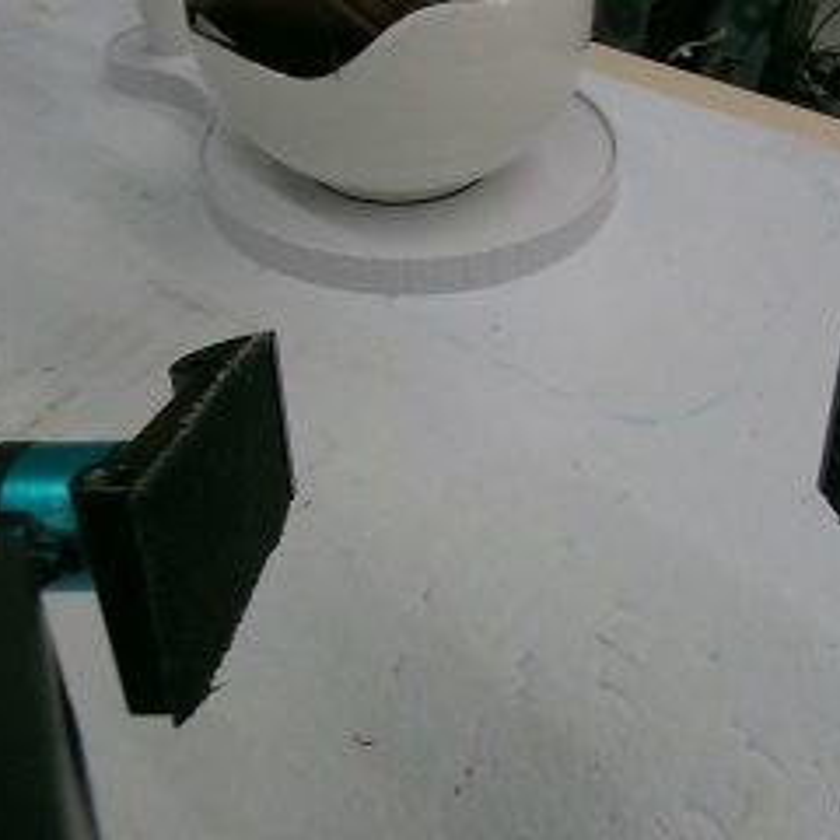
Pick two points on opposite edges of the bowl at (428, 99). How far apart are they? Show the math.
True size: about 11.7 cm
Edges: (216, 104), (569, 99)
Apparent size = sqrt((569 - 216)^2 + (104 - 99)^2) = 353 px
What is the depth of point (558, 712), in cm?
16.5
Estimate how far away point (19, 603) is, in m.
0.061
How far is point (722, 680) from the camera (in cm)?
17.1
